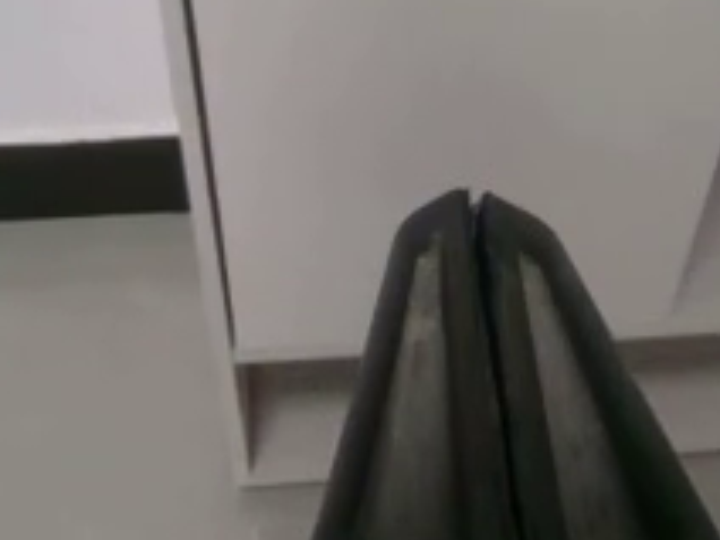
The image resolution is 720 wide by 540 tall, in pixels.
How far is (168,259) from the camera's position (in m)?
0.750

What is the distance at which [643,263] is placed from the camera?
532 millimetres

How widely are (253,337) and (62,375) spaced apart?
212mm

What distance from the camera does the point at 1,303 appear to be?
2.381 ft

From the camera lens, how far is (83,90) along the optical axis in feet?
2.326

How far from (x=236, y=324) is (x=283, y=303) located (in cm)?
2.6

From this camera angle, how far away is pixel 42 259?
2.443 ft

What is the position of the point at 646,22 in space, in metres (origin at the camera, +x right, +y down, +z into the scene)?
(0.111, -0.097, 0.426)

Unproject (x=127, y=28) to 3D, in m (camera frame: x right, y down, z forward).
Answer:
(-0.144, -0.149, 0.680)

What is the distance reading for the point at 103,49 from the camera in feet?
2.259

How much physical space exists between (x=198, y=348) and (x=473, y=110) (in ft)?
1.064

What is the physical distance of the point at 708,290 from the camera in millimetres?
592

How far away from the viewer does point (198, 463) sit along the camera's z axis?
0.661 meters

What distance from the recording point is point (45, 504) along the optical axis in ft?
2.104

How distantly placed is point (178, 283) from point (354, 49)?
0.356 meters

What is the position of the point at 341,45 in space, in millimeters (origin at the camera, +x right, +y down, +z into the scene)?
(-8, -85, 417)
